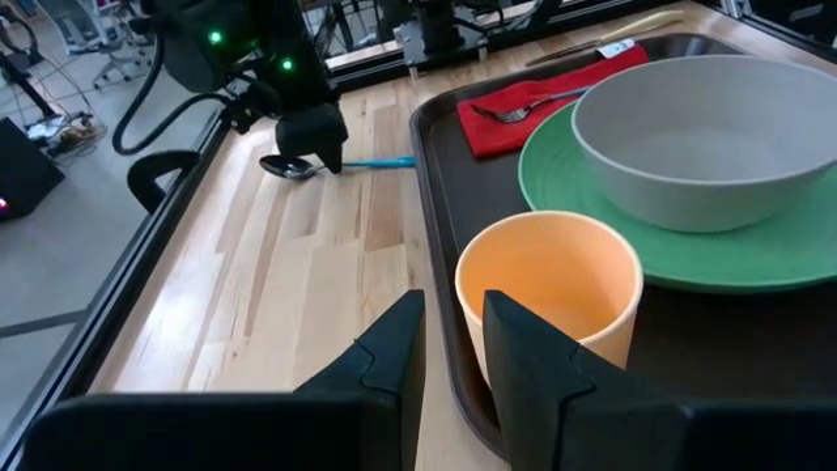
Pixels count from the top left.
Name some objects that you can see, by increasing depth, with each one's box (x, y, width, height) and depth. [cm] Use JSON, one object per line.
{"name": "black tray", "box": [411, 34, 426, 423], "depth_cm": 24.4}
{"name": "orange cup", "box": [455, 211, 188, 171], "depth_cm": 24.5}
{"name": "green plate", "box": [518, 105, 319, 188], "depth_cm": 27.8}
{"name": "gray bowl", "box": [572, 55, 265, 178], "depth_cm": 35.9}
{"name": "red napkin", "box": [458, 44, 191, 114], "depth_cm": 46.1}
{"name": "silver fork", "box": [471, 86, 119, 38], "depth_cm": 47.6}
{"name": "knife with beige handle", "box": [526, 10, 159, 57], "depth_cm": 56.1}

